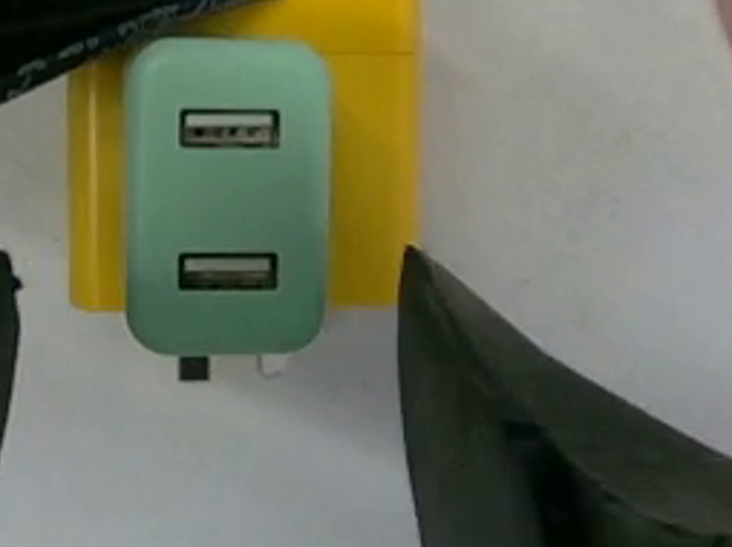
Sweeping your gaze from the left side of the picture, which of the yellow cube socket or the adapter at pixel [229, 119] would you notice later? The yellow cube socket.
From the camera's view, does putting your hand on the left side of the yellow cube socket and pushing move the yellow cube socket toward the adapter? No.
